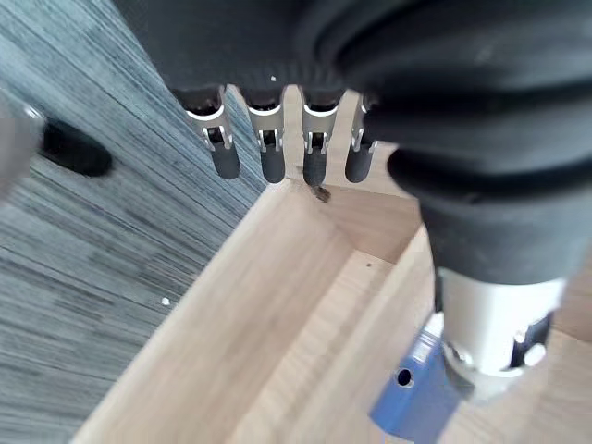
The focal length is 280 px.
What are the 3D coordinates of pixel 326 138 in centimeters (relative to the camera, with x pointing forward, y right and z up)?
(17.9, 1.4, 5.9)

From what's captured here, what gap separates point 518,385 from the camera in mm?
503

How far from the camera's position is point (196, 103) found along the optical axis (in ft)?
0.383

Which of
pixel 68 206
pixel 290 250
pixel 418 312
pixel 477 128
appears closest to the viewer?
pixel 477 128

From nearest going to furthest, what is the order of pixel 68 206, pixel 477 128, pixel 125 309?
pixel 477 128 < pixel 68 206 < pixel 125 309

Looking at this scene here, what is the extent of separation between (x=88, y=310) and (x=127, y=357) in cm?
14.4

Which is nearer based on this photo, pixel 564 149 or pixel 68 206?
pixel 564 149

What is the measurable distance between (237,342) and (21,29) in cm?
70.7

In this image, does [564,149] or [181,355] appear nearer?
[564,149]

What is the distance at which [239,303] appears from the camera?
2.246 feet

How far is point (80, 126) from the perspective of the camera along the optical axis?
0.486 metres

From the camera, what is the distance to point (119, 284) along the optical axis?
22.83 inches

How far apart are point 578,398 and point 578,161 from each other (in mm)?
617

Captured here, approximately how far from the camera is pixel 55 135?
0.466 metres

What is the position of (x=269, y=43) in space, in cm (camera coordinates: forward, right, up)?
(7.3, -0.9, 4.9)

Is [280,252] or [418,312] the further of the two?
[280,252]

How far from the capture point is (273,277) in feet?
2.371

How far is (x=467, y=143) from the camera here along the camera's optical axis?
0.064m

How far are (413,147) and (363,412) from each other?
410mm

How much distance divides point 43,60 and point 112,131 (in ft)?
0.437

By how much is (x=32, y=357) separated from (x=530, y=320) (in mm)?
756

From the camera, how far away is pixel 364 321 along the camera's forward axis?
36.7cm

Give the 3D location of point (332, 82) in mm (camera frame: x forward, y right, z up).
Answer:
(82, 8, 43)
